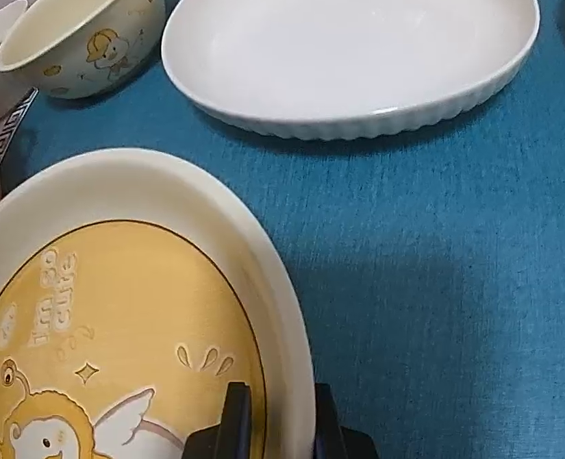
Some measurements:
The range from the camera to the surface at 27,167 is 248 millimeters.
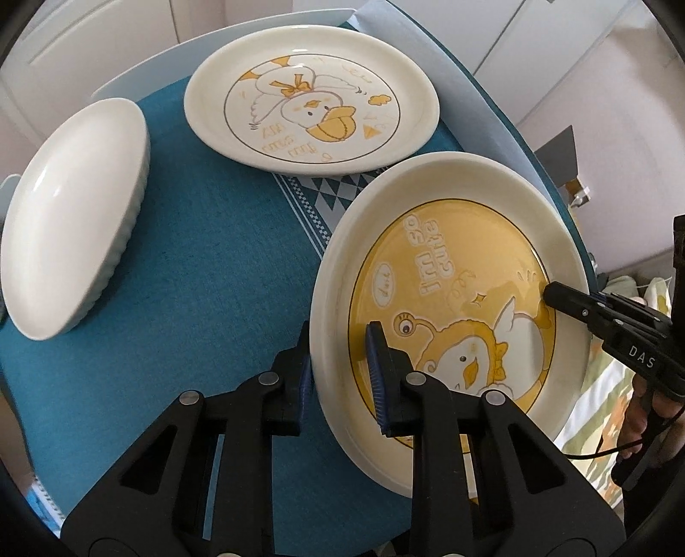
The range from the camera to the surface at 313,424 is 118 millimeters.
